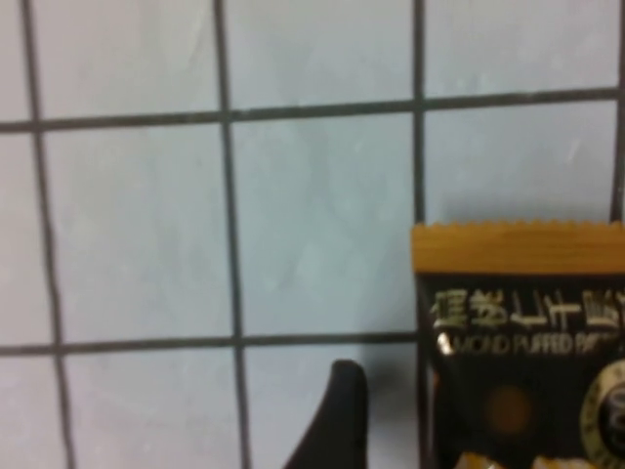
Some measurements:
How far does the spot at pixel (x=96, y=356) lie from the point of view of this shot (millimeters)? 142 mm
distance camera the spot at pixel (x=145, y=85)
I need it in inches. 5.2 in
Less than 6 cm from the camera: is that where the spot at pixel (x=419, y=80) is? Nope
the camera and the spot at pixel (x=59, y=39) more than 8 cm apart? Yep
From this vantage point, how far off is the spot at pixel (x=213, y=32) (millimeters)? 128 mm
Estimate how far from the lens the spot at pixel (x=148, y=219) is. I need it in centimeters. 13.6 cm
